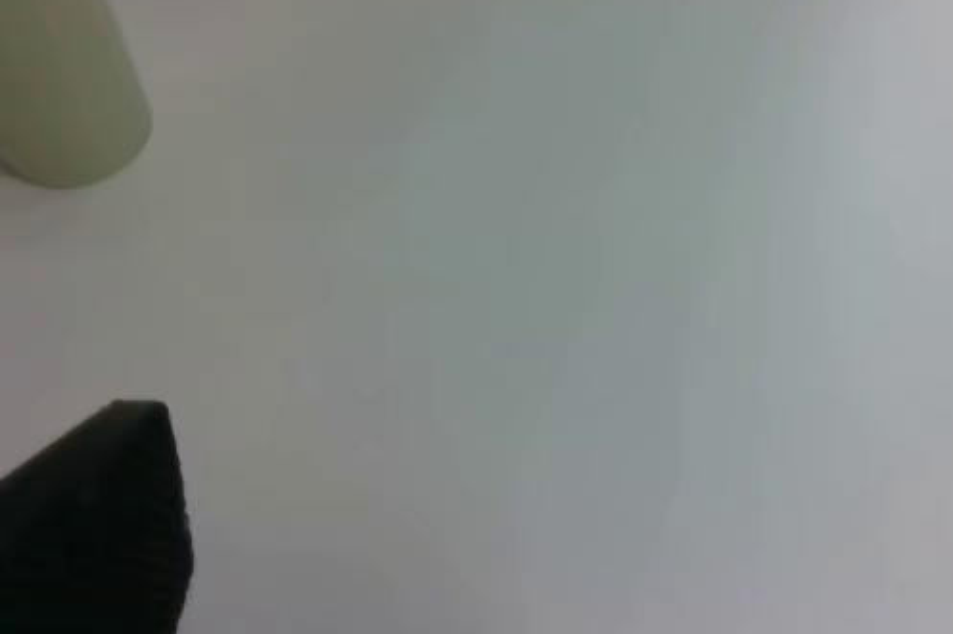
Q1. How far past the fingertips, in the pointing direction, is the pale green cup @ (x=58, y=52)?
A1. ~11.1 in

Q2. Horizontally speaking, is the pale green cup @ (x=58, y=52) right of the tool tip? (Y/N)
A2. N

